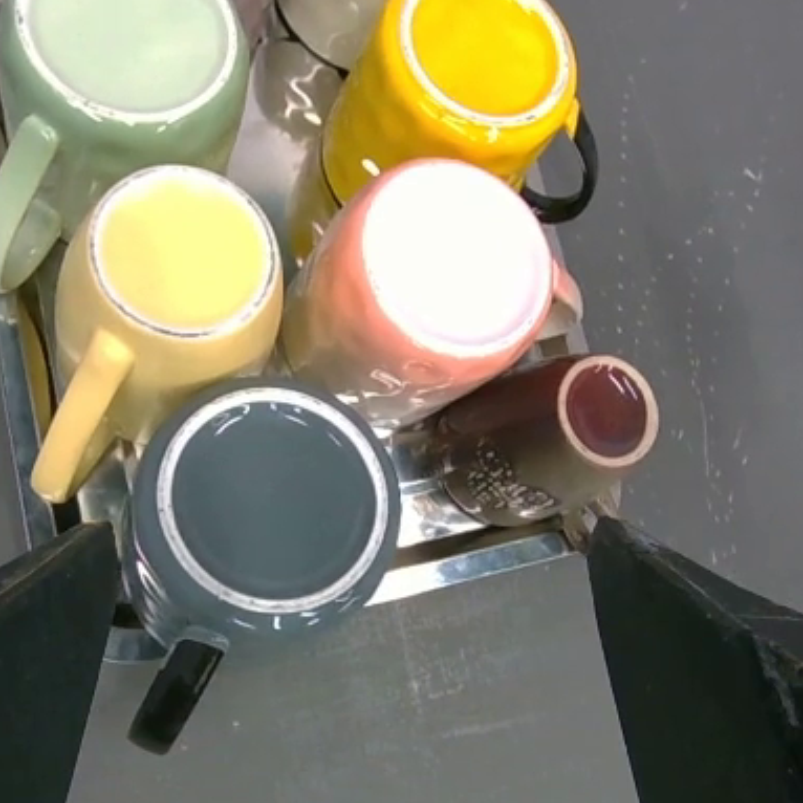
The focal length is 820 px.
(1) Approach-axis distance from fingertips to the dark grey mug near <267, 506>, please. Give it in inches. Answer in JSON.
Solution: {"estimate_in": 2.4}
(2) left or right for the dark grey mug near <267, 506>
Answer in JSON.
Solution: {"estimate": "left"}
